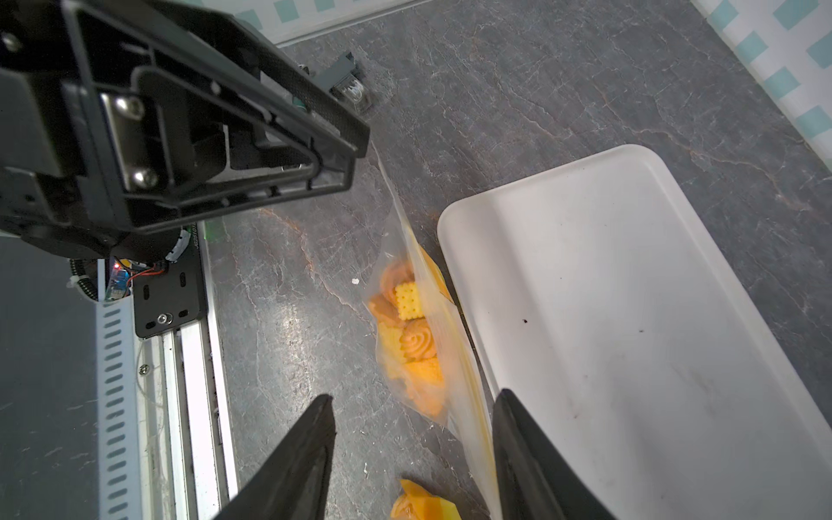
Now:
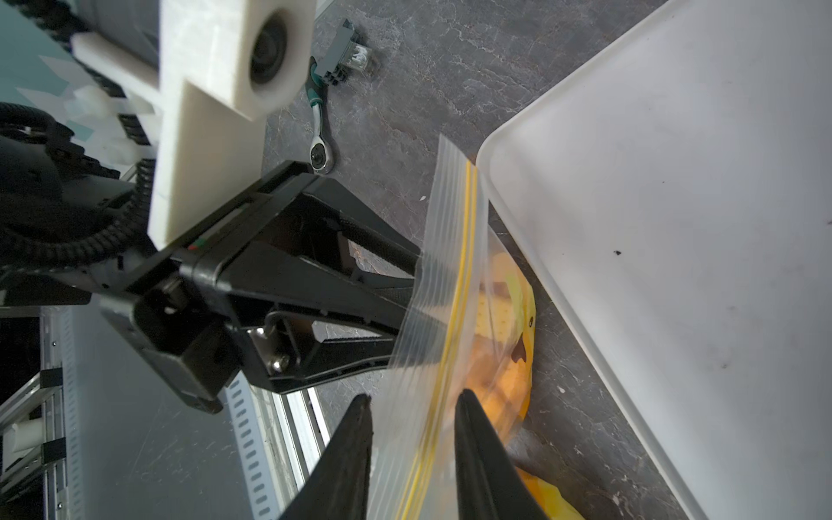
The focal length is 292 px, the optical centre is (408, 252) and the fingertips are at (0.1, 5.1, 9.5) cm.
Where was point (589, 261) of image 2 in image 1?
[505, 322]
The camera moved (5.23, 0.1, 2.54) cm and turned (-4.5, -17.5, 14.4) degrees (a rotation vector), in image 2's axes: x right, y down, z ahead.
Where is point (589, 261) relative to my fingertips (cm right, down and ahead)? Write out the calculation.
Same point in image 1: (505, 322)
Lens distortion: small
With the camera's turn undone = (505, 322) rotated by (4.5, 17.5, -14.4) degrees = (631, 266)
Disparity in x = 631 - 589 = 42 px
Pixels from centre = 631 - 408 = 223 px
Depth = (focal length * move right - pixels from centre * move ahead) / disparity = (292 * 5.23 - 223 * 2.54) / 42 = (1527.16 - 566.42) / 42 = 960.74 / 42 = 22.9 cm
Right of the camera = (x - centre x) * depth / focal length = (589 - 408) * 22.9 / 292 = 14.2 cm
Down from the camera = (y - centre y) * depth / focal length = (261 - 252) * 22.9 / 292 = 0.7 cm
From the fingertips = (right, down, depth) - fingertips = (14.2, 0.7, 22.9) - (0.1, 5.1, 9.5) = (14.1, -4.4, 13.4) cm
Between the fingers? no
